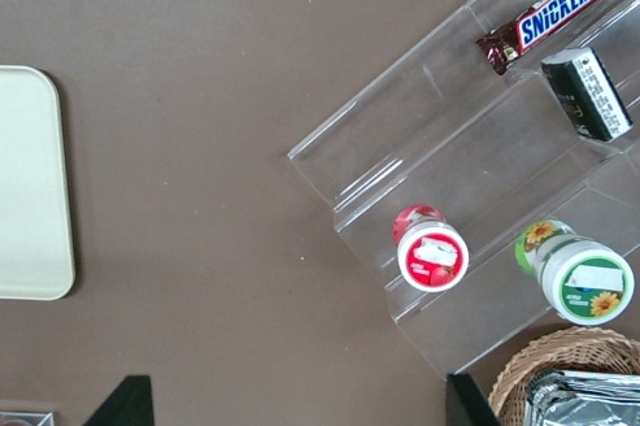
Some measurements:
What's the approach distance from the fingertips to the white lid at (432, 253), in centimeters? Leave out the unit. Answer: 23.5
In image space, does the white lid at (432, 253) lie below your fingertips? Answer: no
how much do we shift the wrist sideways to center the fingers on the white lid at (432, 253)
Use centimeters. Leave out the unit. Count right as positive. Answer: +8.6
